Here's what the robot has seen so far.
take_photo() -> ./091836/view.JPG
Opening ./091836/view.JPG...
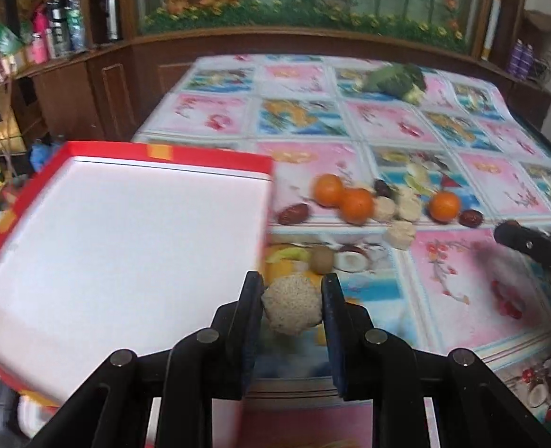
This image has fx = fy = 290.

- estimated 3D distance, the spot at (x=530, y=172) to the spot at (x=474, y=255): 28.3 centimeters
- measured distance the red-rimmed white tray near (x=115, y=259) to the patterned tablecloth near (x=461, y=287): 29.7 centimeters
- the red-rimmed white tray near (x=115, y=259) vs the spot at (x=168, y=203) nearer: The red-rimmed white tray near (x=115, y=259)
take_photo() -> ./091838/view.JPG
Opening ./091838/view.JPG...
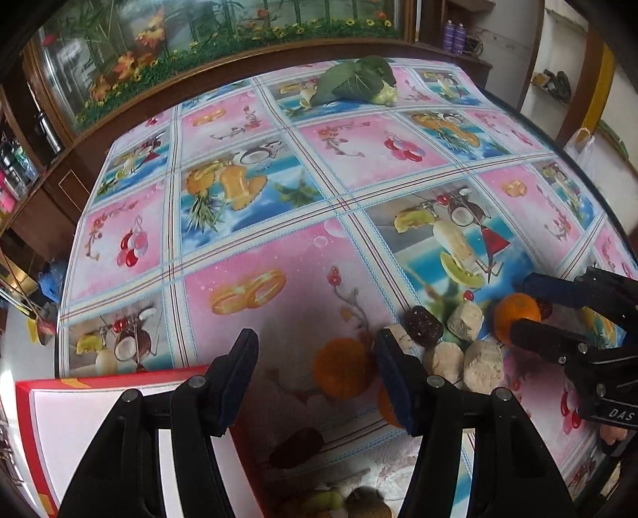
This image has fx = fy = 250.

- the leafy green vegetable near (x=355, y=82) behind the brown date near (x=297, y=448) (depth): 16.0 centimeters
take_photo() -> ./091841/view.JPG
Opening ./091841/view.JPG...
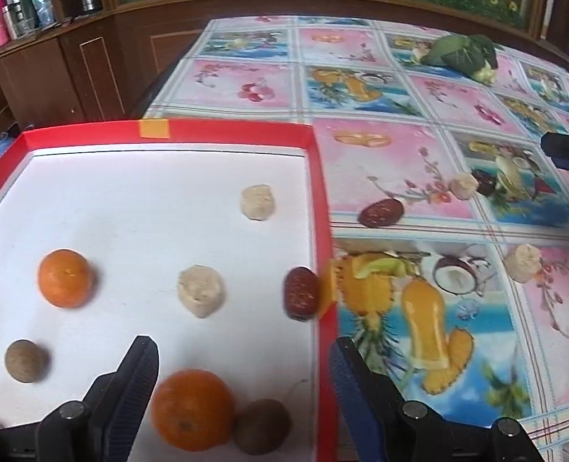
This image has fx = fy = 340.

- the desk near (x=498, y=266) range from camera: 20.8 centimeters
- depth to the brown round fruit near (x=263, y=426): 12.1 centimeters
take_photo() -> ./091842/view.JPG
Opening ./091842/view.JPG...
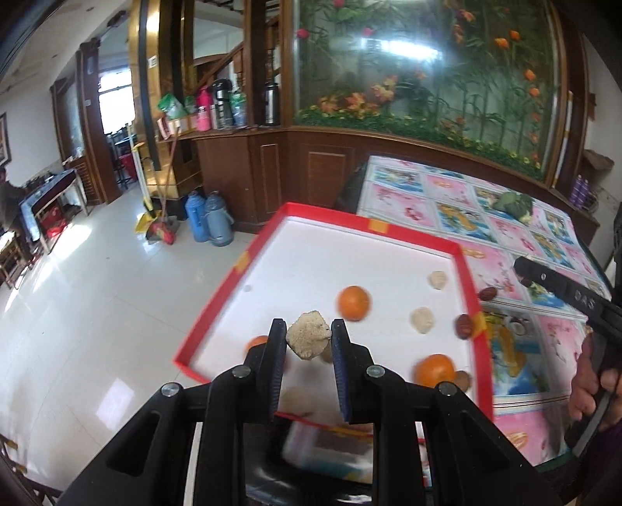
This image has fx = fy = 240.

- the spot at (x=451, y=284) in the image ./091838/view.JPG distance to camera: 15.1 centimeters
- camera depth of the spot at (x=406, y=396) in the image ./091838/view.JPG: 7.1 centimeters
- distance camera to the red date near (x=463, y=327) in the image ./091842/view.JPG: 20.4 centimeters
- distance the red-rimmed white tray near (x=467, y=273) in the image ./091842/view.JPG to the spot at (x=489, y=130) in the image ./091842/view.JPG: 142.1 centimeters
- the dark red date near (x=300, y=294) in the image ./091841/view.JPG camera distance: 17.1 centimeters
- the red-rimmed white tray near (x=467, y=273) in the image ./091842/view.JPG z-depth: 25.1 centimeters
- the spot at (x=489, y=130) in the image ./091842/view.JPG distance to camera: 97.5 centimeters
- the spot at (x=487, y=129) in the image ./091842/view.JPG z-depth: 97.8 centimeters
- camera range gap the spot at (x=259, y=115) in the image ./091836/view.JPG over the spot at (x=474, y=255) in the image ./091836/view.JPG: 17.8 centimeters
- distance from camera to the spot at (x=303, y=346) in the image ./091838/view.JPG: 13.9 centimeters
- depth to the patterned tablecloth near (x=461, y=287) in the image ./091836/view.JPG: 21.4 centimeters
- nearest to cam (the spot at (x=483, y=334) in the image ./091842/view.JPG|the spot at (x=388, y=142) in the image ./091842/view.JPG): The spot at (x=483, y=334) in the image ./091842/view.JPG
